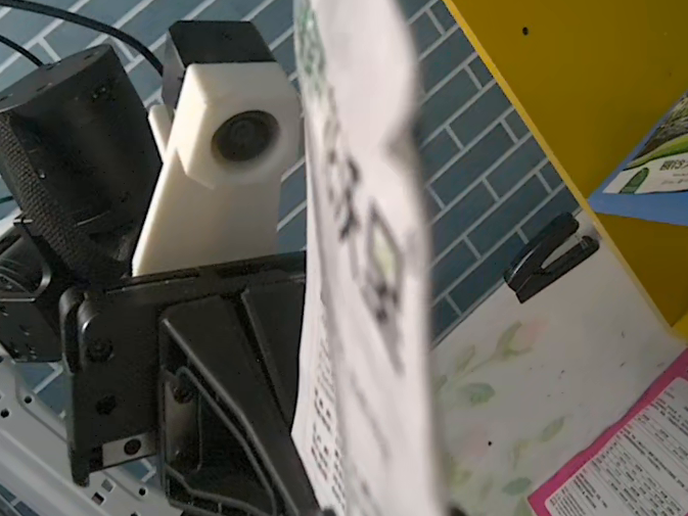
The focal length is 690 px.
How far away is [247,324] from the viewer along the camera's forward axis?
0.723 feet

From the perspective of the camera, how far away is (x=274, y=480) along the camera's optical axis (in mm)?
197

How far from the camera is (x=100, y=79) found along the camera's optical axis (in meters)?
0.279

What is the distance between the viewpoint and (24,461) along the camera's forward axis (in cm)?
53.4

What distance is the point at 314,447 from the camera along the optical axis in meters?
0.182

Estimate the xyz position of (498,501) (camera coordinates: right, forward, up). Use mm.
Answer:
(127, 594, -179)

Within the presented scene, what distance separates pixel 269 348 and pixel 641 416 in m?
0.427

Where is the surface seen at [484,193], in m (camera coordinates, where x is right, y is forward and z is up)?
(0.182, 0.885, 0.081)

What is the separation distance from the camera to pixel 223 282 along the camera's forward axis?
227mm

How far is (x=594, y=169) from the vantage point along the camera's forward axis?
53.5cm

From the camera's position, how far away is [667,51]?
0.539 m

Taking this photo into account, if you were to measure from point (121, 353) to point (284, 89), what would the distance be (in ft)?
0.304

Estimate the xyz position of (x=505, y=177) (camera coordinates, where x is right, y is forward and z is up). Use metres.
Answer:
(0.211, 0.885, 0.101)

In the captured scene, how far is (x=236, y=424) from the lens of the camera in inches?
8.11

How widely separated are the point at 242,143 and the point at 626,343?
50.8cm
